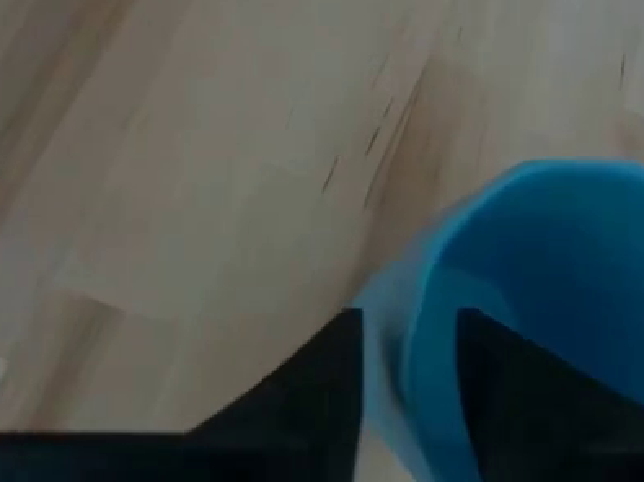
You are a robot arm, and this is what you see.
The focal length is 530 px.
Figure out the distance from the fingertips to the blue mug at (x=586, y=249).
0.062 metres
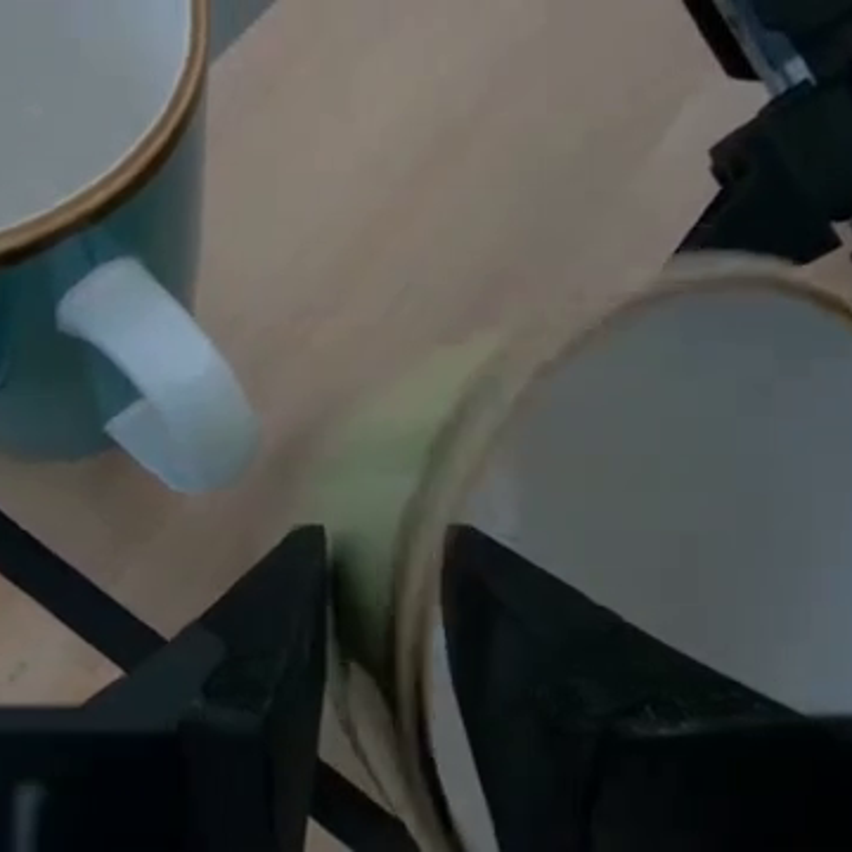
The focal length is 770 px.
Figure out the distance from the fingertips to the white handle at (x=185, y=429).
0.043 metres
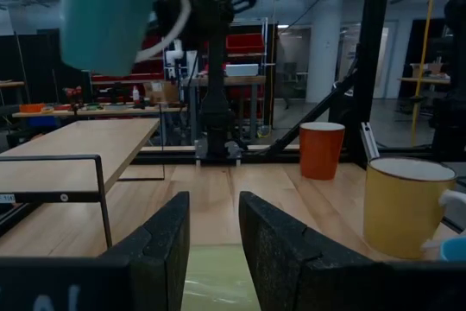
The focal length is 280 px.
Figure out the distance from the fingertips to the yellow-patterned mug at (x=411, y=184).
0.340 metres
